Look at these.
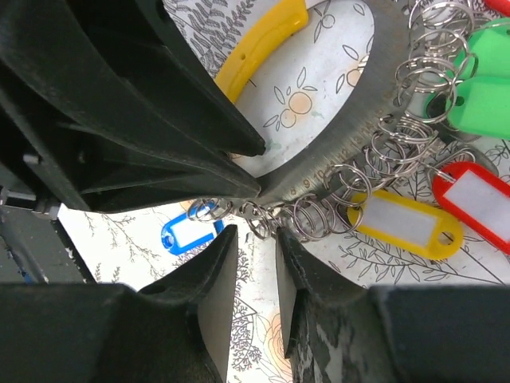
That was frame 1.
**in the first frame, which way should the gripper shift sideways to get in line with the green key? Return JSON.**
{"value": "right"}

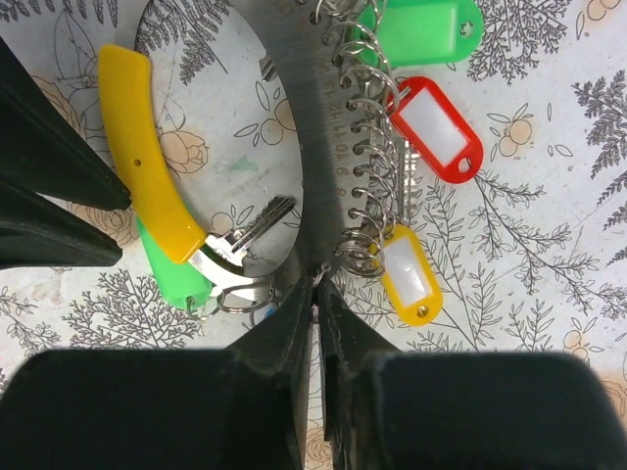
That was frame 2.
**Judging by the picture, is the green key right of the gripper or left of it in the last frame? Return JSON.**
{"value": "right"}

